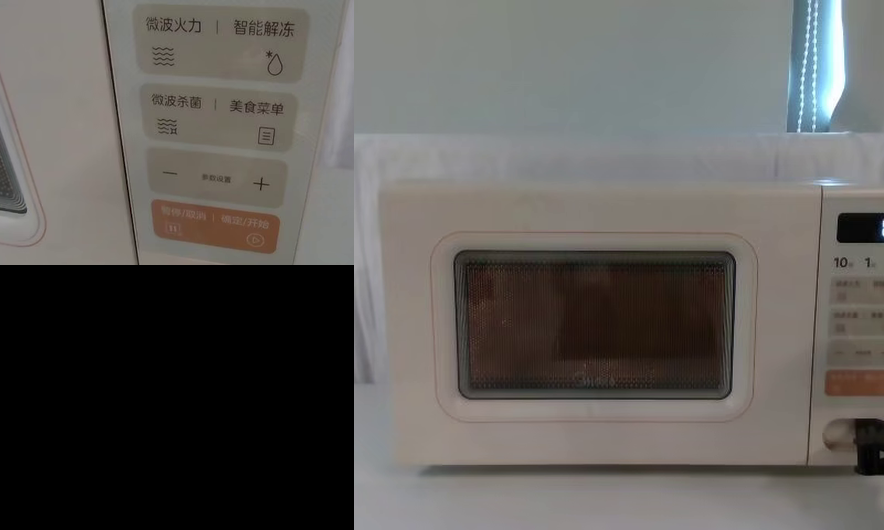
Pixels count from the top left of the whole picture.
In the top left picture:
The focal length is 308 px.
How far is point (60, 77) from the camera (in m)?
0.12
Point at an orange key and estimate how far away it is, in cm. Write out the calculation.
Position in the image: (213, 224)
Edge pixels: (153, 219), (278, 235)
Span in the image = √((278 − 153)² + (235 − 219)²) = 126 px
Actual span ≈ 5.9 cm
Depth = focal length × actual span ÷ span in the image = 308 × 5.9 ÷ 126 = 14.4 cm
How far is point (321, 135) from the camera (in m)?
0.11
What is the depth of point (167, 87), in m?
0.11
